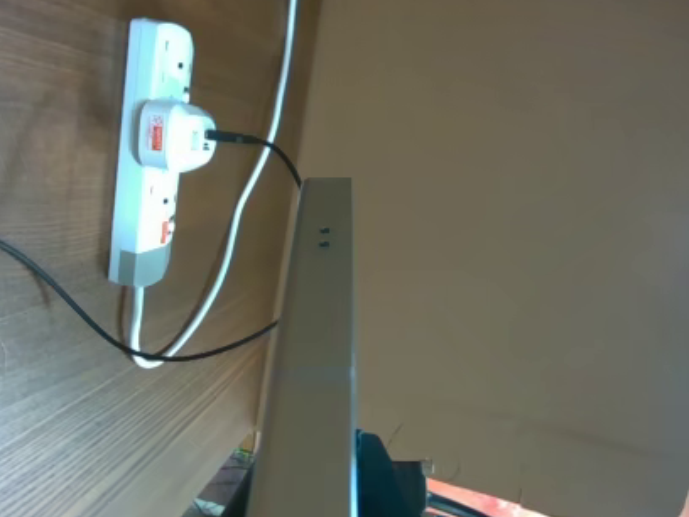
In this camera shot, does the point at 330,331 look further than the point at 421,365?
No

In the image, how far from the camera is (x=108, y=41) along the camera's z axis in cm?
37.0

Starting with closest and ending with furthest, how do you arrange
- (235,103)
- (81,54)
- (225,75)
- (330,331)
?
(330,331), (81,54), (225,75), (235,103)

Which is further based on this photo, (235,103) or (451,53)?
(451,53)

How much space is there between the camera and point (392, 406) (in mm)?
852

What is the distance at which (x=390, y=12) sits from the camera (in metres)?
0.73

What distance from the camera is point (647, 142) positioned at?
2.299 ft

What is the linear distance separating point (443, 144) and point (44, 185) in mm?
537

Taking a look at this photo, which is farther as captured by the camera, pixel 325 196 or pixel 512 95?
pixel 512 95

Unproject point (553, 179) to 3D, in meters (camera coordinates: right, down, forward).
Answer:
(0.275, -0.104, 0.735)

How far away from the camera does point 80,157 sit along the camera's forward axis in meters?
0.37

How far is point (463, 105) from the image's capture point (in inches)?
29.13

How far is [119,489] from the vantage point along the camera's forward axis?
522 millimetres

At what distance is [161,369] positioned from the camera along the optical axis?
21.61 inches

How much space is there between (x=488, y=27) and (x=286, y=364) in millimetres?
729

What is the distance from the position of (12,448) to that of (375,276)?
21.17 inches

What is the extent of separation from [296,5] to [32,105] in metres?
0.43

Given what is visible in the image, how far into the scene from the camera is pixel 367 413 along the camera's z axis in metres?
0.86

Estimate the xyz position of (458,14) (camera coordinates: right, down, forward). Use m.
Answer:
(0.147, -0.316, 0.717)

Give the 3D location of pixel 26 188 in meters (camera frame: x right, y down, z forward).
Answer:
(-0.196, -0.043, 0.329)

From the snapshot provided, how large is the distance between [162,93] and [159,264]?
0.14m

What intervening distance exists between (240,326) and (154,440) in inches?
8.03

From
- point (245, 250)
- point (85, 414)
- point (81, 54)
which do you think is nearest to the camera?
point (81, 54)
